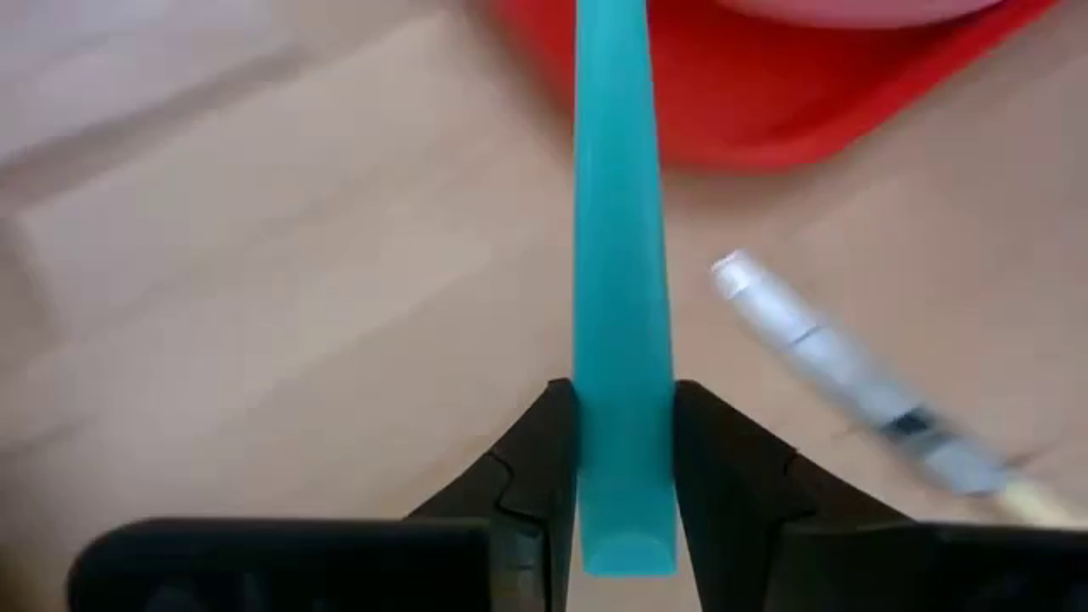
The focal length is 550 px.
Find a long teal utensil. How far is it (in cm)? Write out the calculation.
Location: (621, 286)
Edge pixels: (575, 288), (665, 286)
Apparent size = √((665 - 575)² + (288 - 286)²) = 90 px
Physical size ≈ 1.7 cm
Depth = focal length × physical size / apparent size = 550 × 1.7 / 90 = 10.4 cm
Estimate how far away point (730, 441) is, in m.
0.077
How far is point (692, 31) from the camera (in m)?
0.198
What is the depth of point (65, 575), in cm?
15.0
